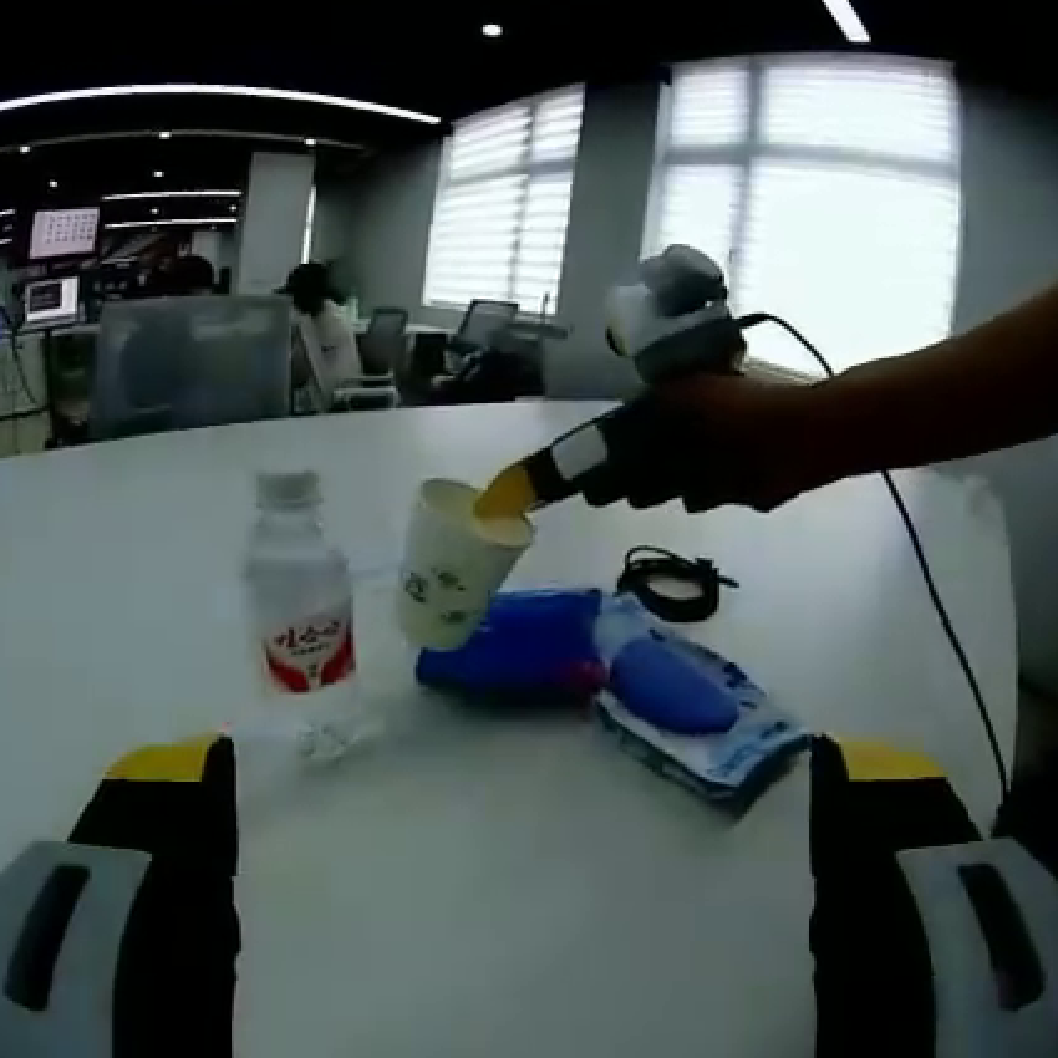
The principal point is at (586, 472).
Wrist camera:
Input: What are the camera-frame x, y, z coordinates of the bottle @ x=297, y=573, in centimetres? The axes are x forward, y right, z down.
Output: (22.4, -12.2, 4.1)
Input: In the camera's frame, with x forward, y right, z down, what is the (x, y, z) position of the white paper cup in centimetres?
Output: (26.8, -5.0, 3.6)
